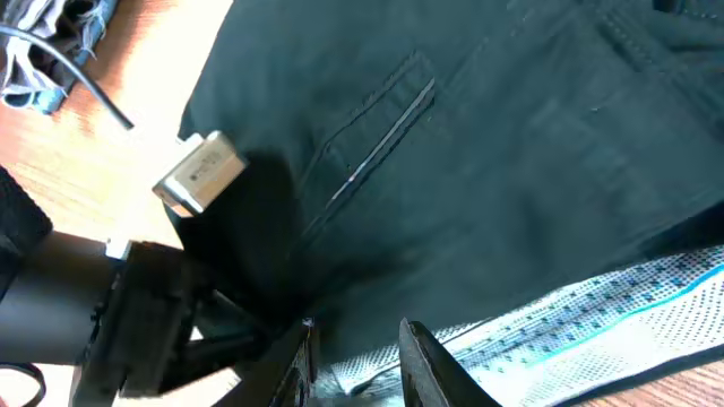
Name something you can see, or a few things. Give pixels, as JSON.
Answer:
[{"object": "black cable", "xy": [86, 81]}]

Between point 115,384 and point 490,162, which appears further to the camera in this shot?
point 490,162

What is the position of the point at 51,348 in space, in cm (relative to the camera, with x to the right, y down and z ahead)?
(-12.1, 5.8, 14.4)

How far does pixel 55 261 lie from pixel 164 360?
0.060 metres

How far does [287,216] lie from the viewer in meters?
0.244

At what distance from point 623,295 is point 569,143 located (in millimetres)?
70

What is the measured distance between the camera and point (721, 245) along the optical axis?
0.138 m

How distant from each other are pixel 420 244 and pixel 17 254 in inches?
6.94

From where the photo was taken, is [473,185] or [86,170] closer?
[473,185]

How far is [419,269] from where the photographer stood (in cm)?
19.6

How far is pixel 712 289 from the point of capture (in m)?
0.138

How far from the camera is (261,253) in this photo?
0.826ft

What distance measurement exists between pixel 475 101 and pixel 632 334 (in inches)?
4.97

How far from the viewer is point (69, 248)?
0.157m

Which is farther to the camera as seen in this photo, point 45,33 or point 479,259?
point 45,33

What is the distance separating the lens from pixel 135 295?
0.151 metres

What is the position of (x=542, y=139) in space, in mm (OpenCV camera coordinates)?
(88, -30, 174)

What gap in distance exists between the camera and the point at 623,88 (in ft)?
0.525
